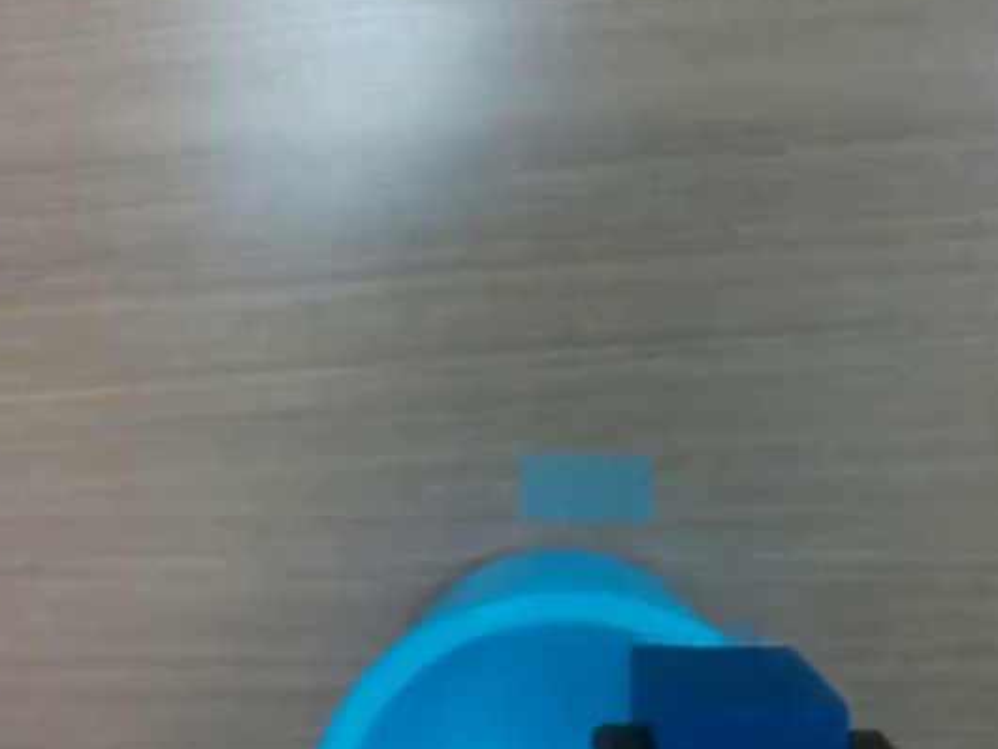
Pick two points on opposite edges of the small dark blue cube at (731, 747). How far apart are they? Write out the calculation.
True span ≈ 2.5 cm
Edge pixels: (656, 747), (850, 747)
Apparent span = 850 - 656 = 194 px
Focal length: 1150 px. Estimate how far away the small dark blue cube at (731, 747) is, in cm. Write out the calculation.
Depth = focal length · true span / apparent span = 1150 · 2.5 / 194 = 14.8 cm
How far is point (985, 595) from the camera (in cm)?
28.6
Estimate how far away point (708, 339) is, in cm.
28.2
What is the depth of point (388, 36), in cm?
27.7
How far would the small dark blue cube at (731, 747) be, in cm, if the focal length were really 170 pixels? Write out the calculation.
Depth = focal length · true span / apparent span = 170 · 2.5 / 194 = 2.2 cm
